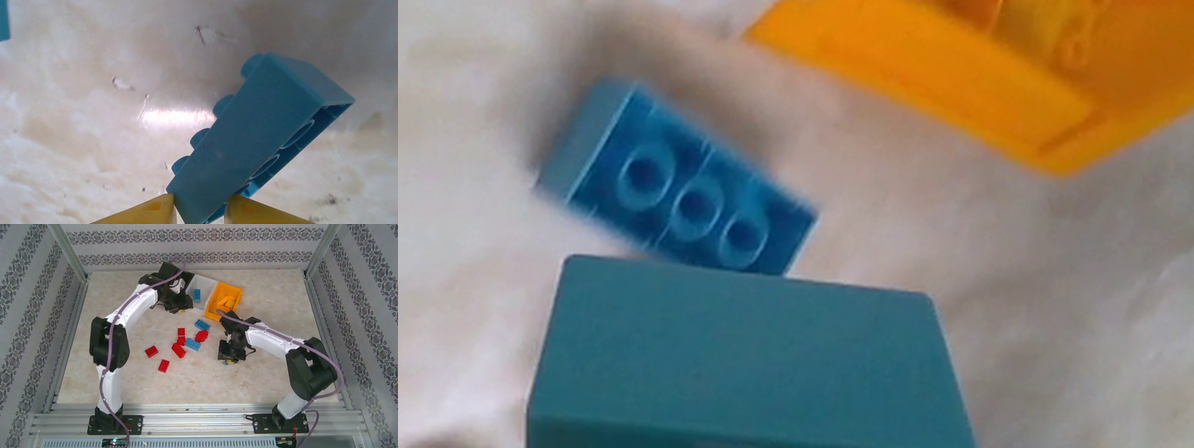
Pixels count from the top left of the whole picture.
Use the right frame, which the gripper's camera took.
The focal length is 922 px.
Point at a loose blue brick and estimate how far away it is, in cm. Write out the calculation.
Pixel: (676, 181)
Opposite edges: (565, 124), (794, 255)
Size in the image = sqrt((794 - 565)^2 + (255 - 124)^2) = 264 px
Physical size: about 6.6 cm
Depth = focal length * physical size / size in the image = 922 * 6.6 / 264 = 23.1 cm
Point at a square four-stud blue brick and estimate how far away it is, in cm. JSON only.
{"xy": [747, 402], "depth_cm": 6.6}
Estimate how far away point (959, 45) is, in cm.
22.1
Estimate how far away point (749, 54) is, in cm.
24.2
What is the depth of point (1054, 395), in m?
0.337
